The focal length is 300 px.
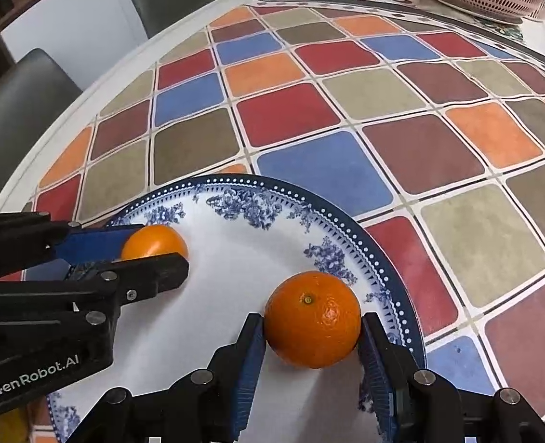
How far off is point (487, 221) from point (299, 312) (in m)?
0.130

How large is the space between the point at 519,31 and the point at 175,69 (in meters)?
0.548

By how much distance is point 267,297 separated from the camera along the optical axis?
5.63 inches

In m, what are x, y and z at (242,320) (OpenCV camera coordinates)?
(-0.015, 0.048, 0.139)

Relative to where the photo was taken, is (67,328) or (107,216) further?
(107,216)

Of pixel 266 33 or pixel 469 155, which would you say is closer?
pixel 469 155

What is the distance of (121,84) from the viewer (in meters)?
0.326

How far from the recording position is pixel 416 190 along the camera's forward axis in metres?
0.163

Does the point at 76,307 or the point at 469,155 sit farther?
the point at 469,155

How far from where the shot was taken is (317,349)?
0.323 feet

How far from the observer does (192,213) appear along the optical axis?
6.78 inches

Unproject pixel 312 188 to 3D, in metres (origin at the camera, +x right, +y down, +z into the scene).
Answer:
(0.024, -0.020, 0.177)

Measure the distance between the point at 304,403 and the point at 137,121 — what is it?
27.6cm

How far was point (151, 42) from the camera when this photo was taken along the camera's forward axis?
0.401 meters

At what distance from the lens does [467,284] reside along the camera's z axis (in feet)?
0.419

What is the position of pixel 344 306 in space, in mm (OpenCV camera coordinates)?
(26, 31, 103)

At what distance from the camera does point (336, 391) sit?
0.364ft

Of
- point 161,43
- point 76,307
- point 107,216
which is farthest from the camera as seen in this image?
point 161,43

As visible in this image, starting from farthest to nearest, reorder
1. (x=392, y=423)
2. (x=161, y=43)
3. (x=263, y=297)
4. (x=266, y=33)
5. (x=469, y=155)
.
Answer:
(x=161, y=43)
(x=266, y=33)
(x=469, y=155)
(x=263, y=297)
(x=392, y=423)

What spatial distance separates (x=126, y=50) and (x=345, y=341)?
3.533 feet

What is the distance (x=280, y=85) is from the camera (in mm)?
244

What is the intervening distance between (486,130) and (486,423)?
0.699 feet
